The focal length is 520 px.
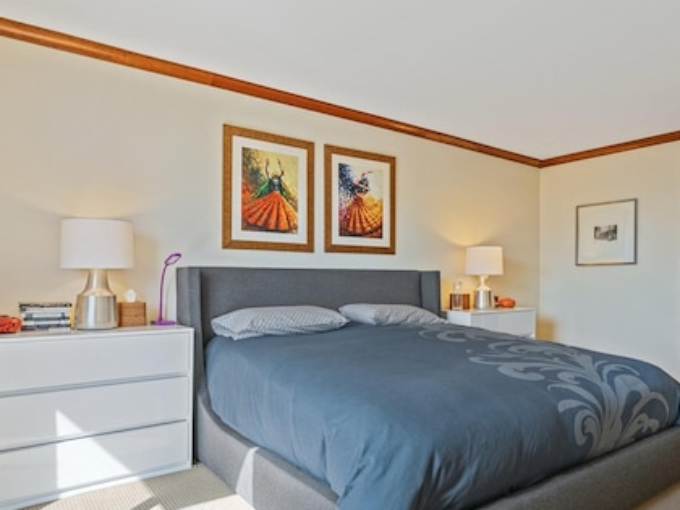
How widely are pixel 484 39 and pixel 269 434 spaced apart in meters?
2.27

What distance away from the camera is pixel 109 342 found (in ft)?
8.80

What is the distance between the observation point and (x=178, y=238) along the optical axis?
11.1ft

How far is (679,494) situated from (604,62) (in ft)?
7.82

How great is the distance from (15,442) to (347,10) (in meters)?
2.50

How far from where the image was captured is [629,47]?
2.75m

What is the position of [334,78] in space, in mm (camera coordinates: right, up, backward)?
(-22, 1131, -3442)

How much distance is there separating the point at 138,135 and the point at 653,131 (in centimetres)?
401

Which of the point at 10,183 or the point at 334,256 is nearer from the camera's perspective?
the point at 10,183

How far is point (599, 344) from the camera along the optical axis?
4798mm

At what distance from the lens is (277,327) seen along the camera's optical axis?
9.98 ft

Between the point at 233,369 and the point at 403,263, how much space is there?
2.14 m

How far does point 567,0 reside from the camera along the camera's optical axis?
234 centimetres

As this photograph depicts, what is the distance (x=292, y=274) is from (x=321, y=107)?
4.12 ft

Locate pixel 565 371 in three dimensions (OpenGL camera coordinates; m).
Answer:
(0.98, -0.51, -2.13)

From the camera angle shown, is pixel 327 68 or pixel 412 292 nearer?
pixel 327 68

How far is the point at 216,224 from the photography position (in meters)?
3.52

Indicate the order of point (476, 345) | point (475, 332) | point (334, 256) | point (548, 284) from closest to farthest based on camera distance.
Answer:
point (476, 345) < point (475, 332) < point (334, 256) < point (548, 284)

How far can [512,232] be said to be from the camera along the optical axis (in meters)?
5.18

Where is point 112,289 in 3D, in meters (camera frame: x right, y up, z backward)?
(-1.29, -0.20, -3.14)

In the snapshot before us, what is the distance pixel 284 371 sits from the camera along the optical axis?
2236 millimetres

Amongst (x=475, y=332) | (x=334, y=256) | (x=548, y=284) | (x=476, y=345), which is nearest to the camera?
(x=476, y=345)
